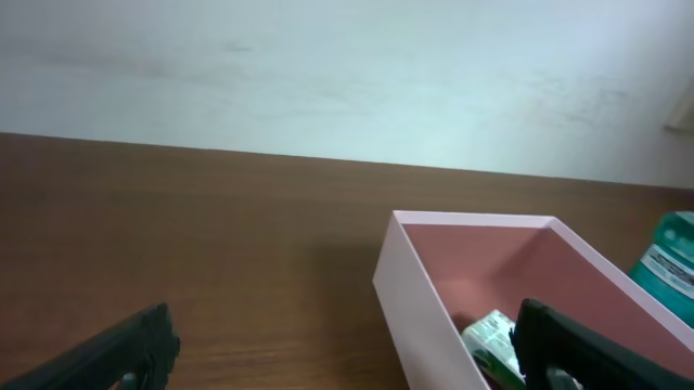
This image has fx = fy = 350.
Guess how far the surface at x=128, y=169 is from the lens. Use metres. about 0.51 m
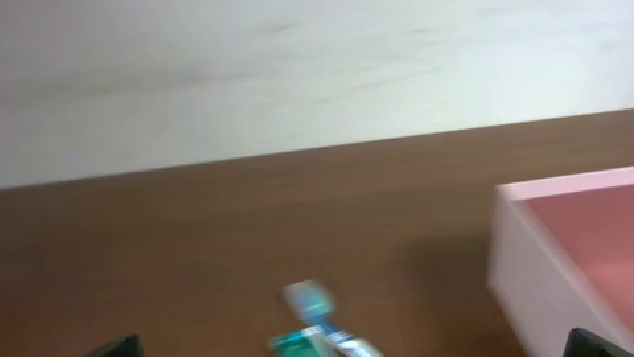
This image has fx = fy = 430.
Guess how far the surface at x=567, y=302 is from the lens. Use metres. about 0.22 m
